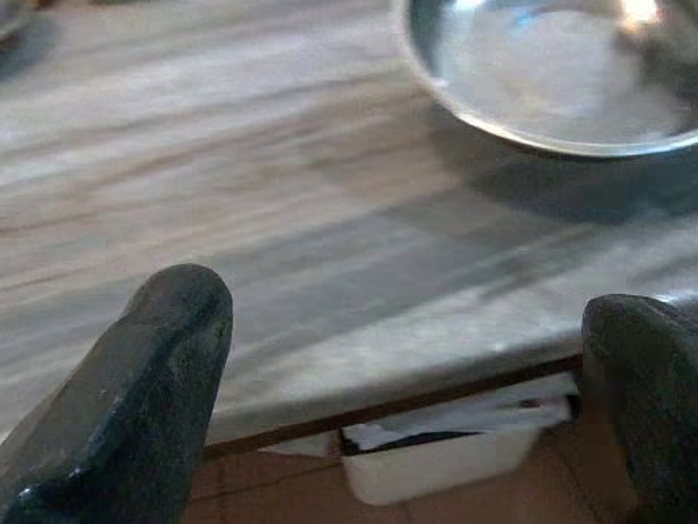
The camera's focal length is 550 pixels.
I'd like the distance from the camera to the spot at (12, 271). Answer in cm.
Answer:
about 21.3 centimeters
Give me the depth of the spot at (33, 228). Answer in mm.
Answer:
about 232 millimeters
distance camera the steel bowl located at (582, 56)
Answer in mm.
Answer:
about 249 millimeters
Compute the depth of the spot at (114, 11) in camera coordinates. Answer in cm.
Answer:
about 41.1 centimeters
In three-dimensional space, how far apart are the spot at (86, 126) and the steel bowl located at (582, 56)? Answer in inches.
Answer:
about 9.7 inches
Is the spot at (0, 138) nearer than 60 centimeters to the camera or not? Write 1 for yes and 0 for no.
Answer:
1
